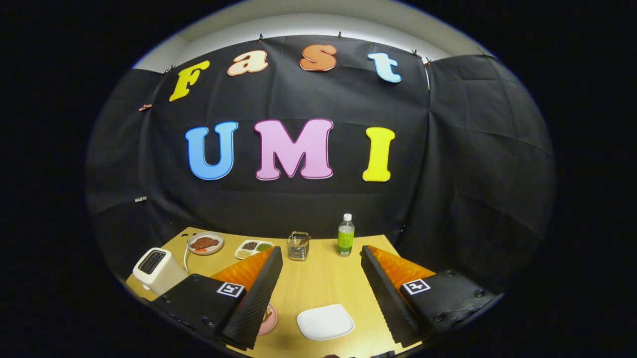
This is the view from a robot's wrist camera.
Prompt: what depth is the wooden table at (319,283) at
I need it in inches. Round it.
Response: 19

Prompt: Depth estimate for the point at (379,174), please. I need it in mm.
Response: 840

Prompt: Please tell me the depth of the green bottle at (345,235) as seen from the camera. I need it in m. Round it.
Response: 0.60

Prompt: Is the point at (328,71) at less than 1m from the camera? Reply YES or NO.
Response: YES

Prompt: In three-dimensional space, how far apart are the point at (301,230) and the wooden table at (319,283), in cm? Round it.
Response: 41

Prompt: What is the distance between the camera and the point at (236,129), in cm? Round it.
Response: 68

